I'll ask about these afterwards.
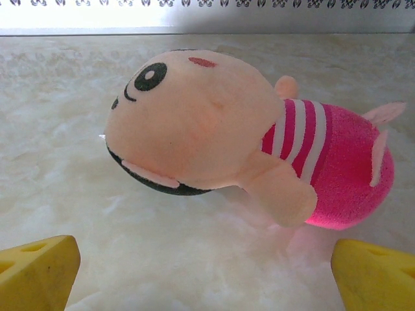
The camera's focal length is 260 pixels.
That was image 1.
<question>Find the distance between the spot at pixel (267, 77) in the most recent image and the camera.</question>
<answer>The depth is 0.321 m.</answer>
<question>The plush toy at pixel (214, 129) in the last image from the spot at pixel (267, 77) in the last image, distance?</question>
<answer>~0.223 m</answer>
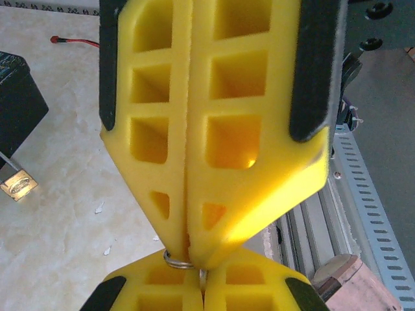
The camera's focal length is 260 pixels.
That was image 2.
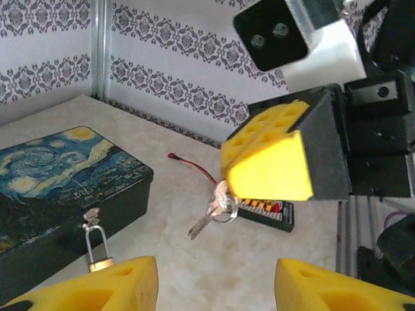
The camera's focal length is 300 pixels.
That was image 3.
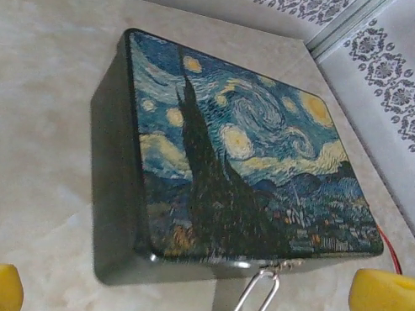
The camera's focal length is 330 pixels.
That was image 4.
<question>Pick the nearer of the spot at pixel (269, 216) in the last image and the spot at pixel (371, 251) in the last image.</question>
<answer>The closer one is the spot at pixel (269, 216) in the last image.</answer>
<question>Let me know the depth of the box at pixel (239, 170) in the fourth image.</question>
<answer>About 0.243 m from the camera.</answer>
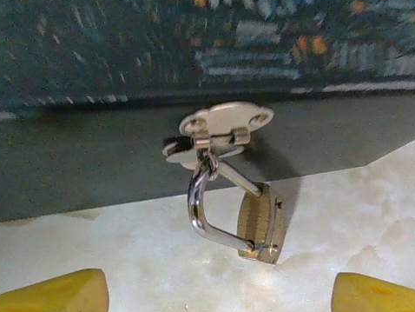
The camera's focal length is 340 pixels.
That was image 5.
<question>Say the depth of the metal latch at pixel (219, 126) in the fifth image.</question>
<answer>Roughly 0.080 m from the viewpoint.</answer>
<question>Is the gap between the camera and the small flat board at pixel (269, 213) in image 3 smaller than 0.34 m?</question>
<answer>no</answer>
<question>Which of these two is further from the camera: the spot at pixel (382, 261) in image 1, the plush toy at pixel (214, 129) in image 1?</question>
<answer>The plush toy at pixel (214, 129) in image 1 lies farther out.</answer>
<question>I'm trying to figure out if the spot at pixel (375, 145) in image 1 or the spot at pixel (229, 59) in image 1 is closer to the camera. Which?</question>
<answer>Going with the spot at pixel (375, 145) in image 1.</answer>
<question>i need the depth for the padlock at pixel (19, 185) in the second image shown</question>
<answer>It's 0.292 m away.</answer>
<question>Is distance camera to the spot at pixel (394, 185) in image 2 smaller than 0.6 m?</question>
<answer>yes</answer>
